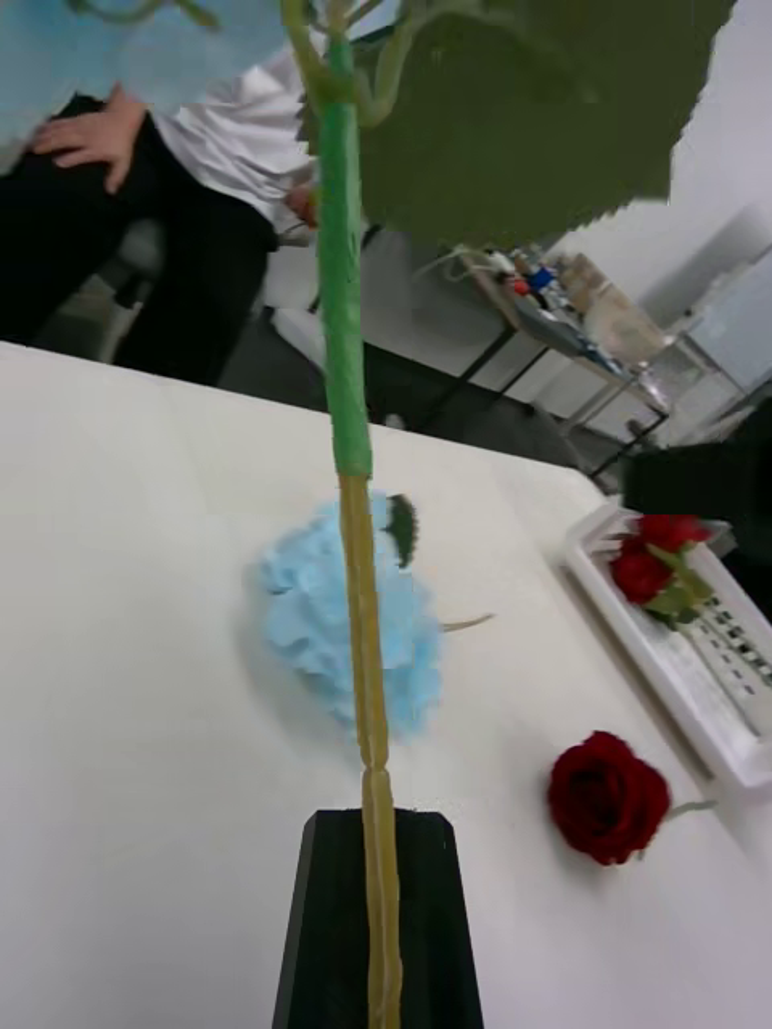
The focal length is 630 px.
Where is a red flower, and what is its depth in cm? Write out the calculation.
Location: (602, 798)
Edges: (567, 843), (639, 760)
Size in pixels = √((639 - 567)² + (843 - 760)²) = 110 px
Actual size ≈ 8.3 cm
Distance from the camera = focal length · actual size / size in pixels = 630 · 8.3 / 110 = 47.5 cm
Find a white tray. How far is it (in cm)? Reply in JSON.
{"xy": [724, 756], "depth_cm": 68.0}
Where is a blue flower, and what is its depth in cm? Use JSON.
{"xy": [309, 613], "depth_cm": 39.9}
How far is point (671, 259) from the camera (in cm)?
323.9
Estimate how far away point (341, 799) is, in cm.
37.1
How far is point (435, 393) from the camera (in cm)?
309.0
